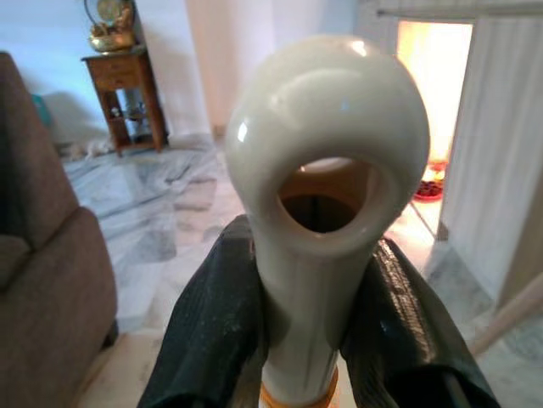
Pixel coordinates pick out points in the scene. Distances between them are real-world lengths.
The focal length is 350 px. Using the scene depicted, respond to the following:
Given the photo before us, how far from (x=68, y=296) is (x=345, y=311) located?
908 mm

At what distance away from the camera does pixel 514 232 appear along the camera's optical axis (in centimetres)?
86.4

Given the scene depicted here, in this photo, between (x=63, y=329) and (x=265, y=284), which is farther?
(x=63, y=329)

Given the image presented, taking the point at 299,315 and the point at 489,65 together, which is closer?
the point at 299,315

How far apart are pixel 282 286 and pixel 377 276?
21 millimetres

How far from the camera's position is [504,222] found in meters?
0.904

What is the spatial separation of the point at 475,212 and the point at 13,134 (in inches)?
48.71

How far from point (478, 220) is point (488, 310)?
0.262 m

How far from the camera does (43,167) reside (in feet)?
2.646

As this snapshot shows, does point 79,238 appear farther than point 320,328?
Yes

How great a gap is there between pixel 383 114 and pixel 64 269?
91.5 cm

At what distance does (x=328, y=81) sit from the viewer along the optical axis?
6.5 centimetres

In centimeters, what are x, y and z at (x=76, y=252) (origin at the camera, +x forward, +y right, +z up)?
(83.7, -47.8, -12.1)

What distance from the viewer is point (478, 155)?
1.009 metres

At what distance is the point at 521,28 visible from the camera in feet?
2.659

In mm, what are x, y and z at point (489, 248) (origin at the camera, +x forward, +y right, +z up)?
(985, 616, -134)

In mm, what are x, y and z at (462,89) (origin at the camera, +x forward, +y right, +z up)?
(1088, 597, 354)

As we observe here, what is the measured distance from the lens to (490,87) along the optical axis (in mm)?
934

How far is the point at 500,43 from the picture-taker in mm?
887

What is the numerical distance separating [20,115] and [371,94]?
940mm

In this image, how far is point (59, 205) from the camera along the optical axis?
833 mm
